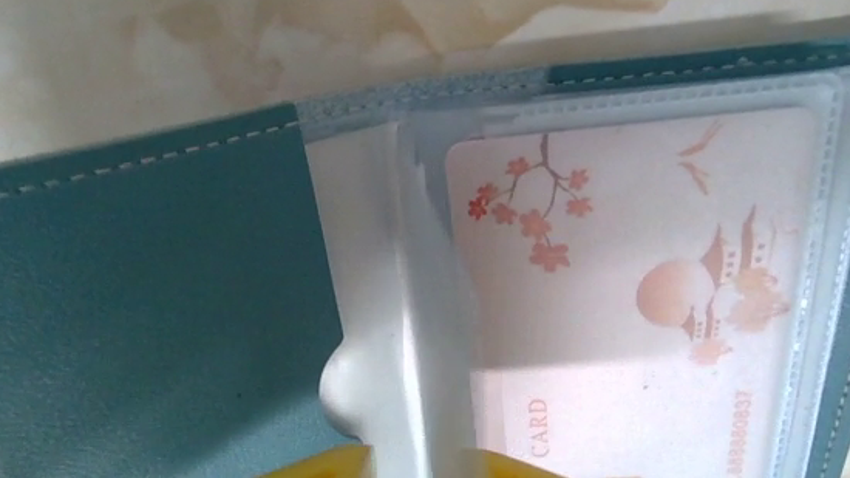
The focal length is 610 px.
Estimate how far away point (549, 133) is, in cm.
9.2
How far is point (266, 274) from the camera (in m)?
0.090
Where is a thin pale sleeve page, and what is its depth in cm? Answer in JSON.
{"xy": [428, 280], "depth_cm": 10.4}
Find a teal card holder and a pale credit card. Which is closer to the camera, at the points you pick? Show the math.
Teal card holder: pixel (112, 296), depth ≈ 7.7 cm
Pale credit card: pixel (652, 296), depth ≈ 10.1 cm
Compare the depths: 7.7 < 10.1
Answer: teal card holder
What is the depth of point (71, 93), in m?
0.107
